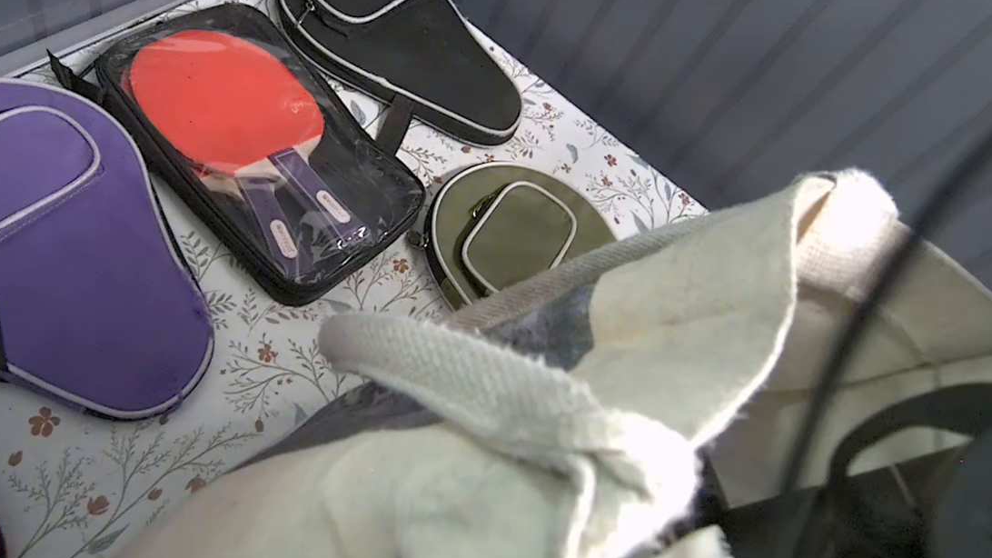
In real life, the red-paddle pack at (248, 134) is about 27.4 cm long.
From one end to the other, the black case at (357, 168) is roughly 27.5 cm.
